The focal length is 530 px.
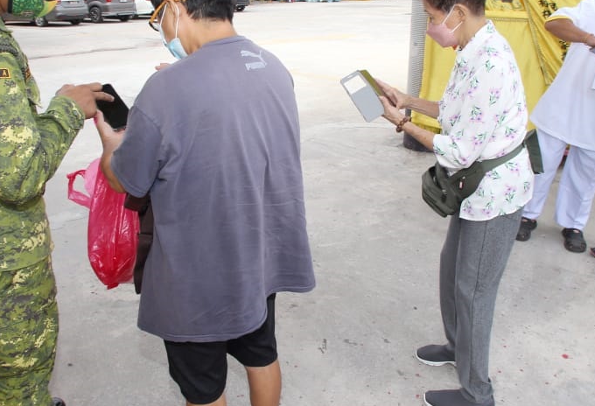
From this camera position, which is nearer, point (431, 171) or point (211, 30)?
point (211, 30)

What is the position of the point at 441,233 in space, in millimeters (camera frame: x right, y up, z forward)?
(975, -196, 3641)

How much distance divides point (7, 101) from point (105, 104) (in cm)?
42

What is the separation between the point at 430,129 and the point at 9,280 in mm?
4373

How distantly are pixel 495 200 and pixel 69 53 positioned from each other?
35.2ft

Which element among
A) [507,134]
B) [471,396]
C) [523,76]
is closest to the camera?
[507,134]

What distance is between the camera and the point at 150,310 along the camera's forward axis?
1.49 m

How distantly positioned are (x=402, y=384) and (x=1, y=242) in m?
1.69

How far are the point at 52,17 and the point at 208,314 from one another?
18525 millimetres

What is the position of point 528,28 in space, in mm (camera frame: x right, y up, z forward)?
(2023, 1531, 4541)

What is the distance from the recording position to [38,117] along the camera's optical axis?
145cm

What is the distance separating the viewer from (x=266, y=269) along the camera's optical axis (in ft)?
5.25

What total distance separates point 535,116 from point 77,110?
3036 millimetres

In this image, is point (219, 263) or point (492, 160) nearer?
point (219, 263)

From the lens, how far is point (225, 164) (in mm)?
1332

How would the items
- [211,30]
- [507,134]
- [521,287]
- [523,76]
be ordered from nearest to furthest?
[211,30] < [507,134] < [521,287] < [523,76]

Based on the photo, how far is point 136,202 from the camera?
4.89ft

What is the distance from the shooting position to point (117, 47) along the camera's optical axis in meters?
11.5

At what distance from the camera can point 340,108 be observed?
264 inches

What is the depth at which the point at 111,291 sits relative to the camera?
298 centimetres

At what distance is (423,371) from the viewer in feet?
8.04

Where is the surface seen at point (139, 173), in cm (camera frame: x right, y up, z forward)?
(-39, 8, 132)

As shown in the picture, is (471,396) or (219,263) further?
(471,396)
